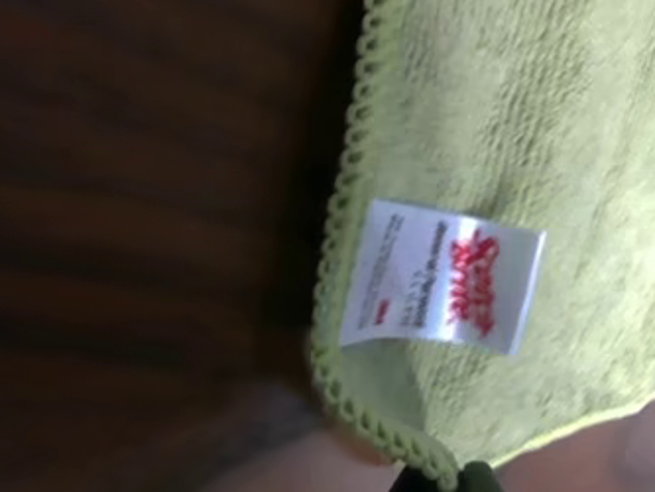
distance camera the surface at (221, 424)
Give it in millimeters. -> roughly 89 millimeters
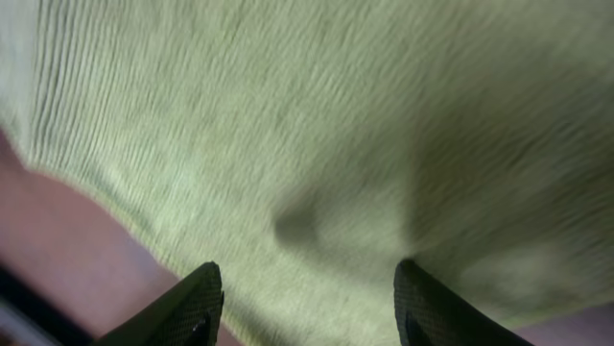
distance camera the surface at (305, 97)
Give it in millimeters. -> roughly 82 millimeters
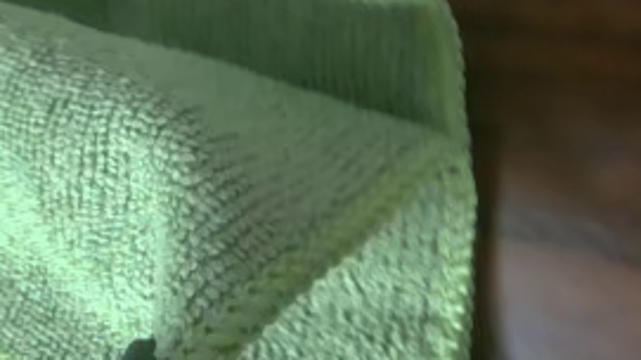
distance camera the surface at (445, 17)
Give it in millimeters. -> roughly 120 millimeters
